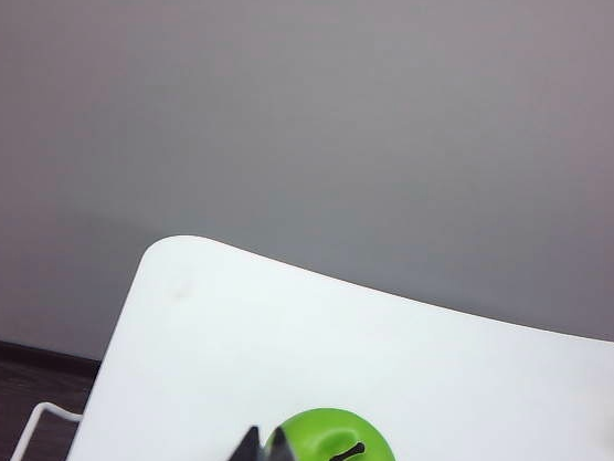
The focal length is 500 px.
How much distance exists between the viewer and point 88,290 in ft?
3.15

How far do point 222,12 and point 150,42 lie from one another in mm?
108

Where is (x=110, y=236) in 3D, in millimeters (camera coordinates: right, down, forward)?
(-343, 10, 885)

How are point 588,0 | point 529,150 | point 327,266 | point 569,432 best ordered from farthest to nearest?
point 327,266
point 529,150
point 588,0
point 569,432

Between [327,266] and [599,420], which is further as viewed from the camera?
[327,266]

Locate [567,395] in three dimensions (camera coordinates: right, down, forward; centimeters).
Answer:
(24.6, 15.5, 46.8)

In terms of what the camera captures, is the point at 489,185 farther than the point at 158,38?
Yes

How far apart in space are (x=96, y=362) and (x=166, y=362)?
2.667ft

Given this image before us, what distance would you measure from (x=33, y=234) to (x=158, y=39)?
16.80 inches

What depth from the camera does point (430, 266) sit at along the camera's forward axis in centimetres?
93.5

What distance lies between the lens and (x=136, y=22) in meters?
0.68

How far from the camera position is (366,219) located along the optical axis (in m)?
0.87

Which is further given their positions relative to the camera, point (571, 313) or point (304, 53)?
point (571, 313)

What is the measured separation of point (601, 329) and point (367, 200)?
0.60 meters

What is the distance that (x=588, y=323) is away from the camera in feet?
3.37

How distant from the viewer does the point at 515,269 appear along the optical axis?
940mm

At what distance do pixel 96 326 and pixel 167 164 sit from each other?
0.42 meters

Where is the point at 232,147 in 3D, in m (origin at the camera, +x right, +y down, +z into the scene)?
(-0.116, -0.129, 0.786)

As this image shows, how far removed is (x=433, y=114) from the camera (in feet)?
2.48

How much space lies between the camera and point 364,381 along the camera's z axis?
1.322 feet

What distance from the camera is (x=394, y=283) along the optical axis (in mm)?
960

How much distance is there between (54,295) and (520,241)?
877mm

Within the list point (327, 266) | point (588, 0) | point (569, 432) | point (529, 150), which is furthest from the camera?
point (327, 266)
